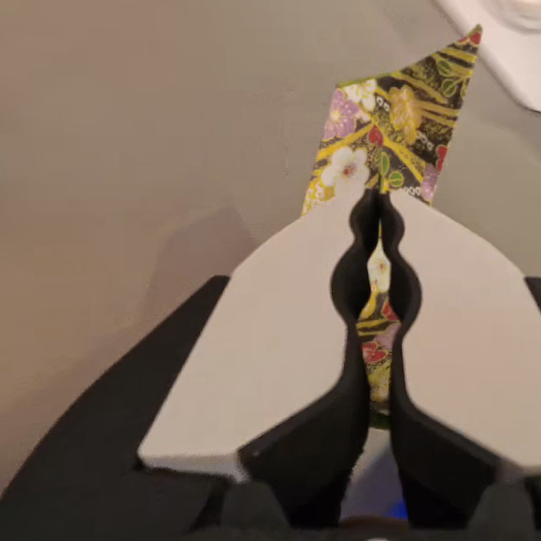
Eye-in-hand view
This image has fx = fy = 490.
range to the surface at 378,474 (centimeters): 31
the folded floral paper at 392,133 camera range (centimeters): 15
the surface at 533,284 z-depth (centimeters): 8
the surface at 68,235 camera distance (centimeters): 33
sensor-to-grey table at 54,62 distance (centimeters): 35
